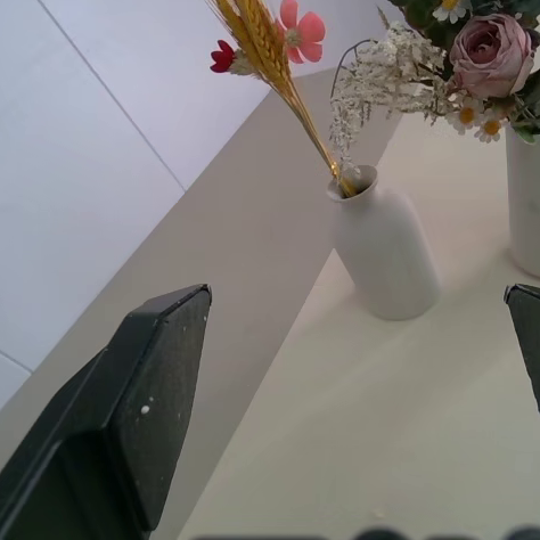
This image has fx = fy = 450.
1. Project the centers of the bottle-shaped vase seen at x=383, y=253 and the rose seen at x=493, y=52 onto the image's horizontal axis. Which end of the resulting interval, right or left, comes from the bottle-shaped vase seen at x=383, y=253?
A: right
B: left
B
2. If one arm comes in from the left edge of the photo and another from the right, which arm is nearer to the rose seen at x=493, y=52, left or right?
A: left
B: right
B
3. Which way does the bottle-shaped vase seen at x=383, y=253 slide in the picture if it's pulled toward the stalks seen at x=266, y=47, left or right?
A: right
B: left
B
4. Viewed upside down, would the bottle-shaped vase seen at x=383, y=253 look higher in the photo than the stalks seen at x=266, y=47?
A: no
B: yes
B
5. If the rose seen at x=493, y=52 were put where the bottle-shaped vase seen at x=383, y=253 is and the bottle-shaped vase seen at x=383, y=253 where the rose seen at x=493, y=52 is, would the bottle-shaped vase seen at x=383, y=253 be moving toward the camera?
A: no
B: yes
B
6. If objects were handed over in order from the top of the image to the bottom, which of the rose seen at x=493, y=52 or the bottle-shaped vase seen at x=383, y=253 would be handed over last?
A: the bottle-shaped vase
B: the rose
A
